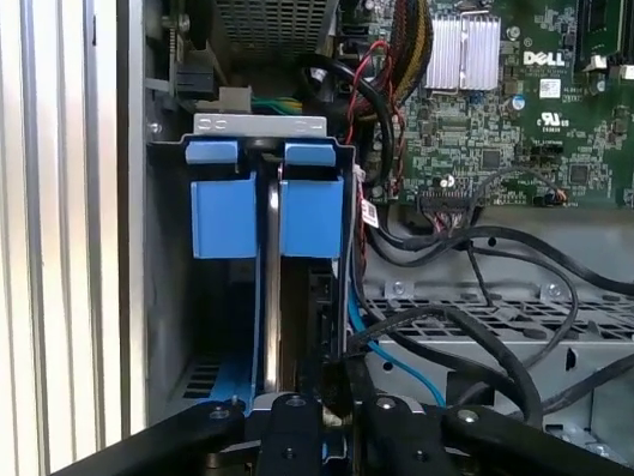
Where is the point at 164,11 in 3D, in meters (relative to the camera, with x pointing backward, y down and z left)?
(-0.161, -0.079, 0.053)

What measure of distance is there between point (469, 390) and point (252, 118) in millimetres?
162

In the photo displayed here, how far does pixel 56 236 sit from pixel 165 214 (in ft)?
0.578

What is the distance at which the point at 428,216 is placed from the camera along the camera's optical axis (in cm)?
30.0

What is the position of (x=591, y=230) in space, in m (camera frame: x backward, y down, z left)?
(-0.329, -0.005, -0.185)

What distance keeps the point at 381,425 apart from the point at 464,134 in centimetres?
23.9

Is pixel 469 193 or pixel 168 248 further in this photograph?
pixel 469 193

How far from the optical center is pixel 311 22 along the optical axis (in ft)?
0.691

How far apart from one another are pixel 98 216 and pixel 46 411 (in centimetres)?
13.6

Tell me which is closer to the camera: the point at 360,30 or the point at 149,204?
the point at 149,204

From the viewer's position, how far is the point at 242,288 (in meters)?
0.301

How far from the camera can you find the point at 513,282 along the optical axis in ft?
1.074

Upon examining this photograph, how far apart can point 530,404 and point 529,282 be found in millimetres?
163

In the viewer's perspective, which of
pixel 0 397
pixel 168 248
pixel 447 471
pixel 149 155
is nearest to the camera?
pixel 447 471

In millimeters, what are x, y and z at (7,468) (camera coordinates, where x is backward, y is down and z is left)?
(-307, 154, 207)

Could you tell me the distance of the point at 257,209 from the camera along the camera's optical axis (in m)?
0.164

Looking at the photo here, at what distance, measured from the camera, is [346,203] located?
0.544 feet

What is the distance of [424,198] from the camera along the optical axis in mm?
300

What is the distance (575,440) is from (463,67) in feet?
0.695

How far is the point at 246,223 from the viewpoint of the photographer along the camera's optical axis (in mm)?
159

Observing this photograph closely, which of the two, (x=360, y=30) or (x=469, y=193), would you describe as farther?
(x=469, y=193)

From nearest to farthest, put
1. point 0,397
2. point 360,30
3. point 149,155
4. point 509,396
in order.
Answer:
point 149,155 < point 509,396 < point 360,30 < point 0,397

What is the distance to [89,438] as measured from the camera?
311mm
